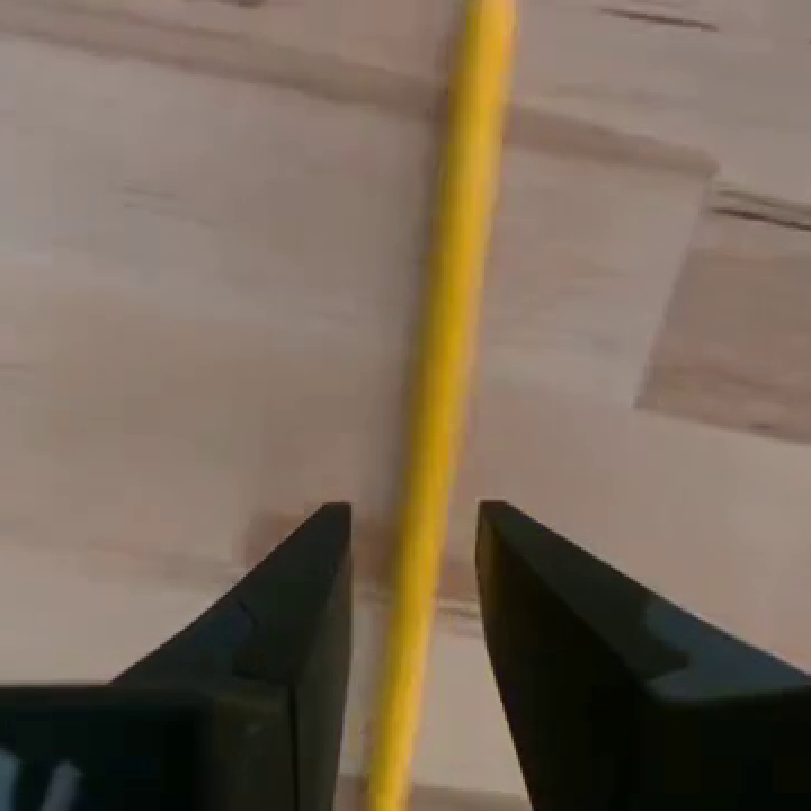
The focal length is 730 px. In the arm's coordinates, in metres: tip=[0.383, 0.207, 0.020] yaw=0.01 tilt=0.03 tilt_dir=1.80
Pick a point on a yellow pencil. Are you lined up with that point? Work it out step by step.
Yellow pencil: pixel (442, 386)
Going straight down, the gripper lands at: (414, 471)
Error right in the picture ≈ 0.005 m
Error up in the picture ≈ 0.016 m
Picture right, in the arm's axes = (cos(yaw), sin(yaw)) = (cos(0.01), sin(0.01)) = (1.000, 0.010)
Picture up, in the arm's axes = (-sin(yaw), cos(yaw)) = (-0.010, 1.000)
Move = error right × picture right + error up × picture up = 0.005 × (1.000, 0.010) + 0.016 × (-0.010, 1.000) = (0.005, 0.016) m
New position = tip + move = (0.383, 0.207) + (0.005, 0.016) = (0.388, 0.223) m
Distance to move = √(0.005² + 0.016²) = 0.017 m
Lined up (within 0.02 m)? 0.017 < 0.02, so yes
